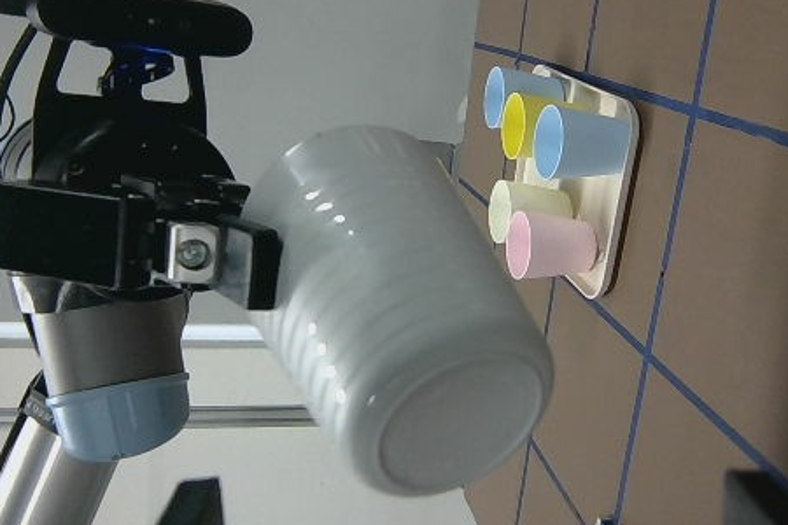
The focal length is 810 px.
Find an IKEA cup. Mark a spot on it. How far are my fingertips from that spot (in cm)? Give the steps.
Where the fingertips would meet: at (469, 498), depth ≈ 16.0 cm
IKEA cup: at (512, 198), depth ≈ 93.2 cm
Ahead = object depth − fingertip depth = 93.2 − 16.0 = 77.2 cm
Right of the fingertips ≈ 10.1 cm
Down from the fingertips ≈ -5.5 cm
Straight-line distance = √(ahead² + right² + down²) = √(77.2² + 10.1² + (-5.5)²) = 78.1 cm
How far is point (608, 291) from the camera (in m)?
0.87
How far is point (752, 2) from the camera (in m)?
0.65
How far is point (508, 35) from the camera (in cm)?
123.0
